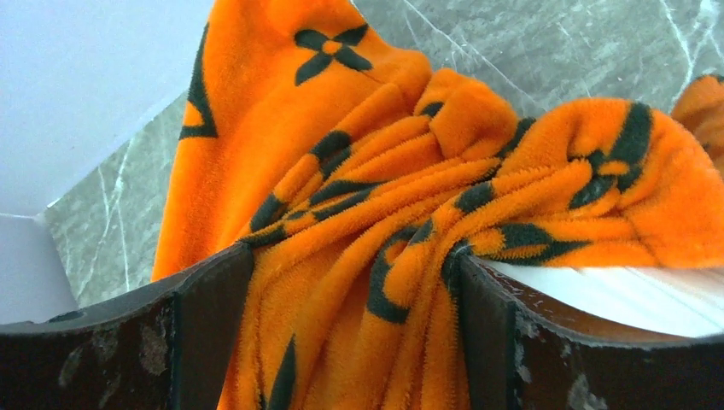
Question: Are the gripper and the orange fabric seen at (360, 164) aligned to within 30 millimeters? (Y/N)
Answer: Y

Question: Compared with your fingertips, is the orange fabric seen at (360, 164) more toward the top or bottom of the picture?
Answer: top

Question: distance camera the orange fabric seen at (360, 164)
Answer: 156 millimeters

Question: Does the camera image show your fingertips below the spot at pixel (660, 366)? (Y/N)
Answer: N

